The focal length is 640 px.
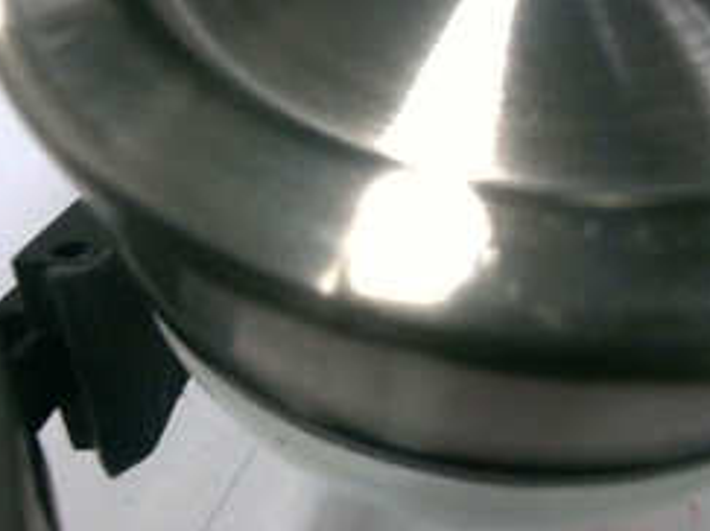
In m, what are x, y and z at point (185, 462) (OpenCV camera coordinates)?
(-0.043, 0.051, 0.174)

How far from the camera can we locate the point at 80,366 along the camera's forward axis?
3.21 inches

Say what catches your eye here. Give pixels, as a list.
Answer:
- brushed steel lid [515, 68]

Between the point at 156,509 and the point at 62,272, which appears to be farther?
the point at 156,509

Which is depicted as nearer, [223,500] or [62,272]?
[62,272]

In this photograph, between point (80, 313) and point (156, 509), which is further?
point (156, 509)

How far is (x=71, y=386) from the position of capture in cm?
8.5

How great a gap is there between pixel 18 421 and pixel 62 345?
19 millimetres

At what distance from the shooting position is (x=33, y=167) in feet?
0.719

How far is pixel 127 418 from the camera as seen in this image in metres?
0.085

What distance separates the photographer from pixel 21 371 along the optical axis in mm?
77

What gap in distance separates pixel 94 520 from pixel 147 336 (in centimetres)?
10.5

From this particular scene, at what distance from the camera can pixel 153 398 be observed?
0.089m

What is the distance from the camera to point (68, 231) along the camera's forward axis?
86 millimetres

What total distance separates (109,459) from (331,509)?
3.57 inches

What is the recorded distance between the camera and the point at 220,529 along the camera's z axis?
16.6cm

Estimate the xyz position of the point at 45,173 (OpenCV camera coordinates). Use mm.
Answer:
(-100, -30, 218)

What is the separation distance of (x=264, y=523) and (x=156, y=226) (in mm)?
110
